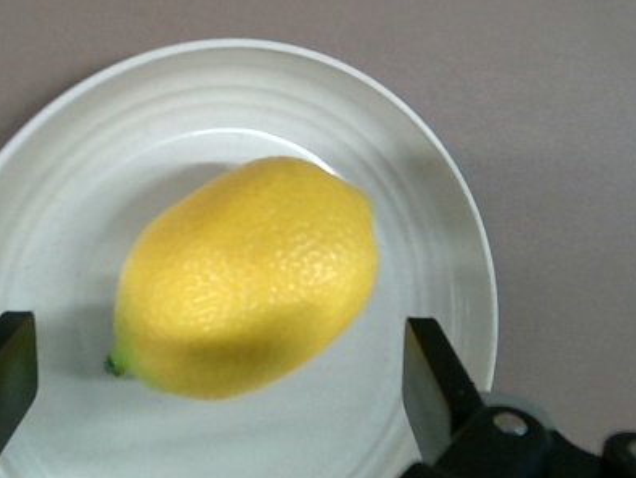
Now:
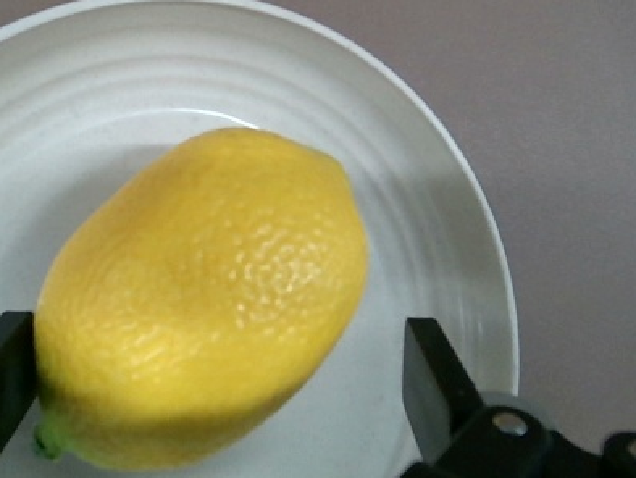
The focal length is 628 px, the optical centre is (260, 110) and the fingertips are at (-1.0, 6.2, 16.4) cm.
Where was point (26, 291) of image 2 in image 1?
[111, 267]
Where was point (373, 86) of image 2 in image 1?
[386, 111]
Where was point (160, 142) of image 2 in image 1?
[214, 156]
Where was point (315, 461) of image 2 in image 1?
[331, 407]
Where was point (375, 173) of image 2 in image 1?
[381, 173]
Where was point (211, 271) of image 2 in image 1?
[256, 260]
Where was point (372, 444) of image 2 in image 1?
[378, 397]
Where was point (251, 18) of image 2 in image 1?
[288, 59]
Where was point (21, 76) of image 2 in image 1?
[109, 107]
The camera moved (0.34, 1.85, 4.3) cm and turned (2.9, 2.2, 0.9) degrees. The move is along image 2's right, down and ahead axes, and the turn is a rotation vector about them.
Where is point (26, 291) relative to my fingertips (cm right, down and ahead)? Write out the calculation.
Match in image 1: (111, 267)
Lens distortion: small
With the camera's turn undone = (111, 267) rotated by (-2.9, -2.2, -0.9) degrees = (86, 306)
Shift in x = 86 - 26 = 60 px
Pixels from centre = 86 - 260 = -174 px
Depth = (focal length * move right - pixels from centre * move ahead) / shift = (628 * 0.34 - (-174) * 4.3) / 60 = (213.52 - (-748.2)) / 60 = 961.72 / 60 = 16.0 cm
Right of the camera = (x - centre x) * depth / focal length = (26 - 260) * 16.0 / 628 = -6.0 cm
Down from the camera = (y - centre y) * depth / focal length = (291 - 110) * 16.0 / 628 = 4.6 cm
From the fingertips = (right, down, depth) - fingertips = (-6.0, 4.6, 16.0) - (-1.0, 6.2, 16.4) = (-5.0, -1.6, -0.4) cm
Between the fingers? maybe
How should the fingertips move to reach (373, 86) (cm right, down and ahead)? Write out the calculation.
Match in image 1: (386, 111)
Lens distortion: small
With the camera's turn undone = (386, 111) rotated by (-2.9, -2.2, -0.9) degrees = (361, 141)
Shift in y = 141 - 86 = 55 px
Pixels from centre = 141 - 110 = 31 px
Depth = (focal length * move down - pixels from centre * move ahead) / shift = (628 * 1.85 - 31 * 4.3) / 55 = (1161.8 - 133.3) / 55 = 1028.5 / 55 = 18.7 cm
Right of the camera = (x - centre x) * depth / focal length = (373 - 260) * 18.7 / 628 = 3.4 cm
Down from the camera = (y - centre y) * depth / focal length = (86 - 110) * 18.7 / 628 = -0.7 cm
From the fingertips = (right, down, depth) - fingertips = (3.4, -0.7, 18.7) - (-1.0, 6.2, 16.4) = (4.4, -6.9, 2.3) cm
Between the fingers? no
